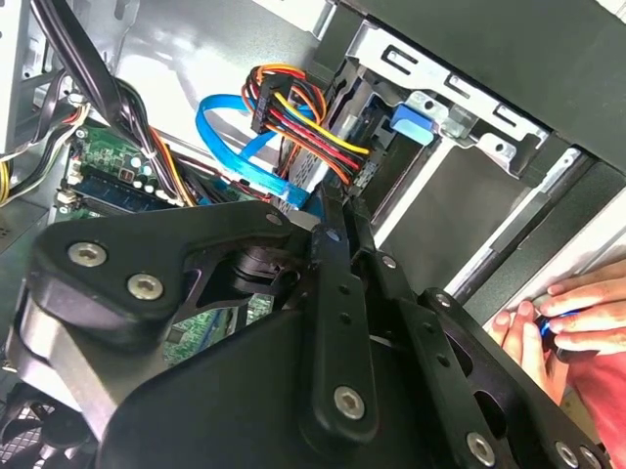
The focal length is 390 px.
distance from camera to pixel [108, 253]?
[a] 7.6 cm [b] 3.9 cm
[a]
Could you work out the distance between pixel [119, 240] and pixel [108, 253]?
0.5 cm
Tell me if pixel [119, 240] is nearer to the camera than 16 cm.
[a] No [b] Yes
[b]
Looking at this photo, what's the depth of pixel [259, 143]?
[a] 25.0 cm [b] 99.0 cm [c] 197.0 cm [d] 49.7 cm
[a]
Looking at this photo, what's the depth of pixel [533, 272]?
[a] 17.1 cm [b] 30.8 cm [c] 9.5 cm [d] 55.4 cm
[a]
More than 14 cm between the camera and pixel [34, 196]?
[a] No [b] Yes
[b]
